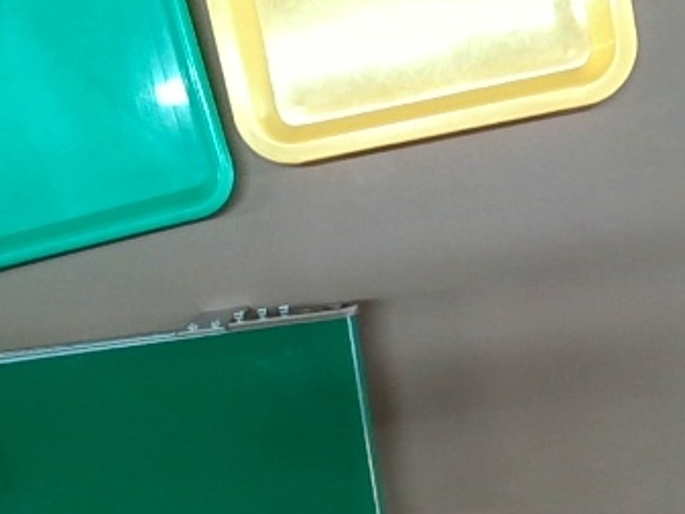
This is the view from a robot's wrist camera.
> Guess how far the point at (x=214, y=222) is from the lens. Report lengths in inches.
~22 in
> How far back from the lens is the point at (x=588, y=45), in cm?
~51 cm
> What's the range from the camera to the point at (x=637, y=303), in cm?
~54 cm
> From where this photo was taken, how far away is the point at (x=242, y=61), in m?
~0.53 m
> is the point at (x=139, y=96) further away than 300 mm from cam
yep
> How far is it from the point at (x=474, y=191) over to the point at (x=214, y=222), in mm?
~184 mm
